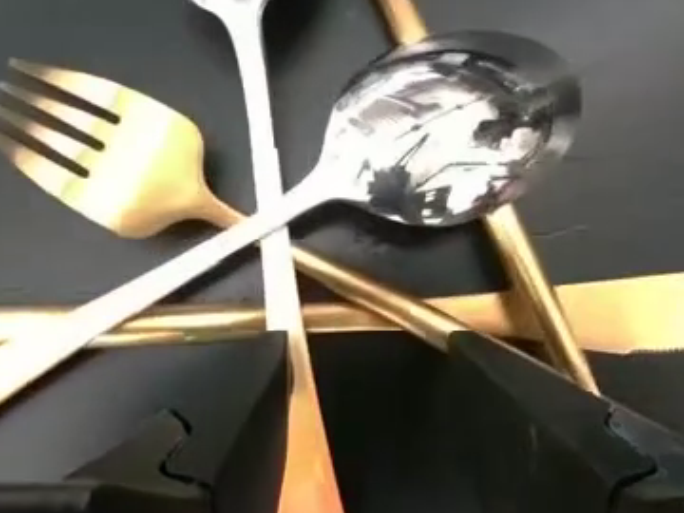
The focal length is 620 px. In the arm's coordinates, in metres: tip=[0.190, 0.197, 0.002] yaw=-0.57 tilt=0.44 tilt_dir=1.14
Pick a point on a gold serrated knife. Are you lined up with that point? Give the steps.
Gold serrated knife: pixel (673, 312)
Going straight down, the gripper lands at: (366, 359)
Error right in the picture ≈ 0.055 m
Error up in the picture ≈ 0.008 m
Picture right, in the arm's axes = (cos(yaw), sin(yaw)) = (cos(-0.57), sin(-0.57)) = (0.842, -0.540)
Picture up, in the arm's axes = (-sin(yaw), cos(yaw)) = (0.540, 0.842)
Move = error right · picture right + error up · picture up = 0.055 · (0.842, -0.540) + 0.008 · (0.540, 0.842) = (0.051, -0.023) m
Goal = tip + move = (0.190, 0.197) + (0.051, -0.023) = (0.241, 0.174) m
Length of the move = √(0.051² + (-0.023)²) = 0.056 m
Lined up (within 0.02 m)? 0.056 ≥ 0.02, so no
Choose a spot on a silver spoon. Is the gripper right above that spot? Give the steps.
Silver spoon: pixel (445, 130)
Going straight down, the gripper lands at: (366, 359)
Error right in the picture ≈ 0.013 m
Error up in the picture ≈ 0.038 m
Picture right, in the arm's axes = (cos(yaw), sin(yaw)) = (cos(-0.57), sin(-0.57)) = (0.842, -0.540)
Picture up, in the arm's axes = (-sin(yaw), cos(yaw)) = (0.540, 0.842)
Move = error right · picture right + error up · picture up = 0.013 · (0.842, -0.540) + 0.038 · (0.540, 0.842) = (0.031, 0.025) m
Goal = tip + move = (0.190, 0.197) + (0.031, 0.025) = (0.221, 0.222) m
Length of the move = √(0.031² + 0.025²) = 0.040 m
Lined up (within 0.02 m)? 0.040 ≥ 0.02, so no
